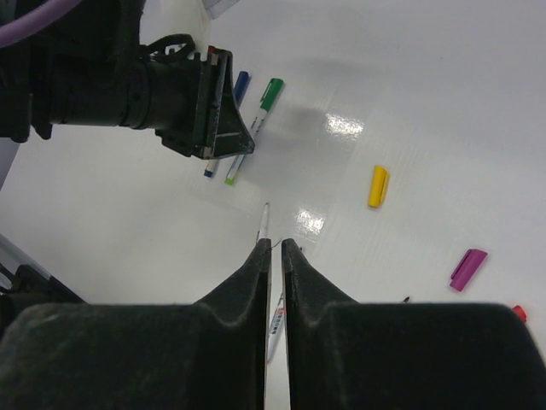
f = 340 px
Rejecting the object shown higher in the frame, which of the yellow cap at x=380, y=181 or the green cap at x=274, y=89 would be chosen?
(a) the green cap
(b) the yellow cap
b
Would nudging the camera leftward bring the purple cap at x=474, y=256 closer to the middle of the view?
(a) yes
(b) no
b
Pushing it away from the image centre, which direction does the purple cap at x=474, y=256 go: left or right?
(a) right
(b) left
a
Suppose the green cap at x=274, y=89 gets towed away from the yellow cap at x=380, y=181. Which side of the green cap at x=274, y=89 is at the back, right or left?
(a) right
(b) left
a
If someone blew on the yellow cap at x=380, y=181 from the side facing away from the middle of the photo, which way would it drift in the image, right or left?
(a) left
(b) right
a
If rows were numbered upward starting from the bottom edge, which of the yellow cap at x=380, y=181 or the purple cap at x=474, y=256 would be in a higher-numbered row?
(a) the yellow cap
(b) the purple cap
a
